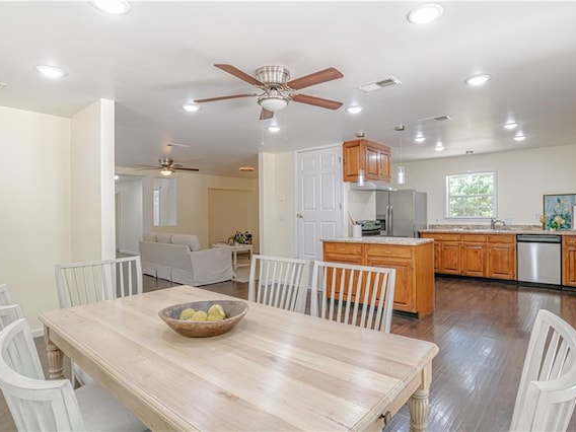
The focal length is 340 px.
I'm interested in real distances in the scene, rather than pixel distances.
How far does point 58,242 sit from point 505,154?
6987 millimetres

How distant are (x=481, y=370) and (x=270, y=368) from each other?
7.27ft

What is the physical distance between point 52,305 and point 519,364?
177 inches

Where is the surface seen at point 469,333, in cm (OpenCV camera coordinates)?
(182, 118, 336)

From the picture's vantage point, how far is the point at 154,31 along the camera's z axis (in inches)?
76.0

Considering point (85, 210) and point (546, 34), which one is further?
point (85, 210)

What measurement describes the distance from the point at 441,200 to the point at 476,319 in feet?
11.6

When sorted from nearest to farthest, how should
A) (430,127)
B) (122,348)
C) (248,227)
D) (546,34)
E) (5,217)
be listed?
(122,348) < (546,34) < (5,217) < (430,127) < (248,227)

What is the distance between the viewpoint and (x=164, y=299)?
2.04 metres

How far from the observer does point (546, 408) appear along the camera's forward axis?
1.92 ft

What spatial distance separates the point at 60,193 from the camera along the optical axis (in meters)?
3.67

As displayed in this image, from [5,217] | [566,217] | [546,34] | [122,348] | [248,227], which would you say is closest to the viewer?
[122,348]

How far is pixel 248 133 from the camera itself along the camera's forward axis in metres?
4.42

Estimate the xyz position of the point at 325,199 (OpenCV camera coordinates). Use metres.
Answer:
(0.58, -0.26, 5.30)

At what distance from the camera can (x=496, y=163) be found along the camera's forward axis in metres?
6.17

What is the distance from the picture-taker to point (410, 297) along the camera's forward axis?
12.5ft

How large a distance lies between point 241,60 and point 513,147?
528 cm

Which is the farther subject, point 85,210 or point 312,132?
point 312,132

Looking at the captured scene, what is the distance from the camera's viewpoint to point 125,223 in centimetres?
979

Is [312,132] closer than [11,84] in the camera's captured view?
No

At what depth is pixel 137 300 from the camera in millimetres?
2021

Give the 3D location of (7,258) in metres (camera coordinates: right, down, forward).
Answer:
(-2.77, 0.42, 3.40)

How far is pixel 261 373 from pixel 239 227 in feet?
31.2
